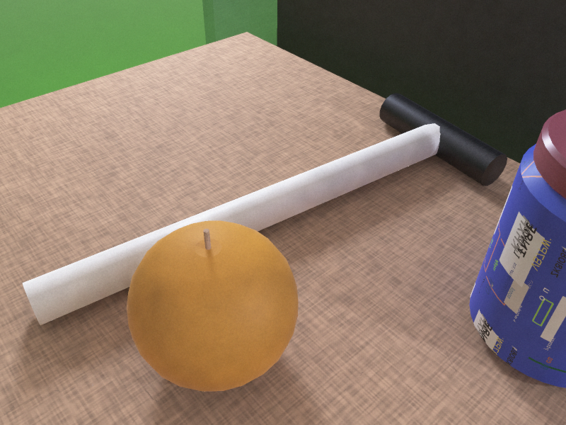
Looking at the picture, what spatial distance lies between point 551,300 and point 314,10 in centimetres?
45.8

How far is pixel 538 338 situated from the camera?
24.1cm

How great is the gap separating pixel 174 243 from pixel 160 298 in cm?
2.7

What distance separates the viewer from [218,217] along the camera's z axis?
317mm

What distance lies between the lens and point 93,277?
0.282 metres

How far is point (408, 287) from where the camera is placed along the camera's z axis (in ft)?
1.014

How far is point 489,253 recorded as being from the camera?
0.868 ft

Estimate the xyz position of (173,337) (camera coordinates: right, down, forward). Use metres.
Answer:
(-0.045, 0.051, 0.212)

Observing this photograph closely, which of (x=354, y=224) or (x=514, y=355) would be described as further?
(x=354, y=224)

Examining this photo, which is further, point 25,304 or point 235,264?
point 25,304

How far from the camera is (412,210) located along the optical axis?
0.363 meters

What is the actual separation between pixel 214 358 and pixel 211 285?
30 millimetres

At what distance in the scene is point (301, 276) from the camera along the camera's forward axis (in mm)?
314

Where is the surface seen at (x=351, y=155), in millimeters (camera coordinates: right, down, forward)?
(49, -41, 371)

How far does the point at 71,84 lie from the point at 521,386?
6.315ft

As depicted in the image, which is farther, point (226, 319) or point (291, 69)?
point (291, 69)

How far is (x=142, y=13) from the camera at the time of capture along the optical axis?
243.4 centimetres
